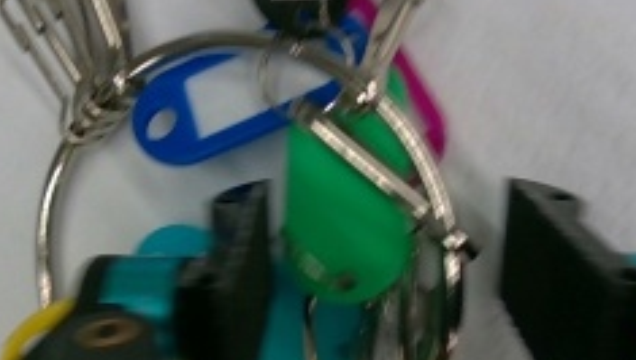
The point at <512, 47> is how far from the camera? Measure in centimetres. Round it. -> 11 cm
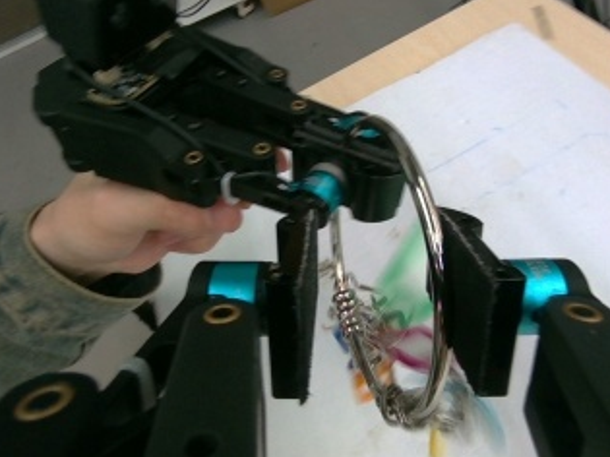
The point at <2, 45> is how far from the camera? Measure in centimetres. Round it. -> 224 cm
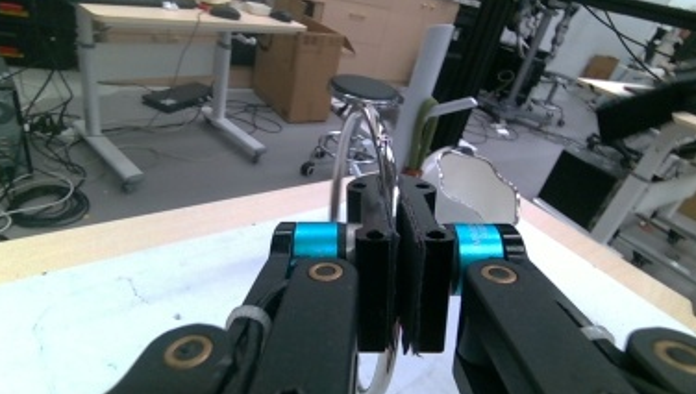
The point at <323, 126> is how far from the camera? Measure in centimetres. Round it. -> 245 cm
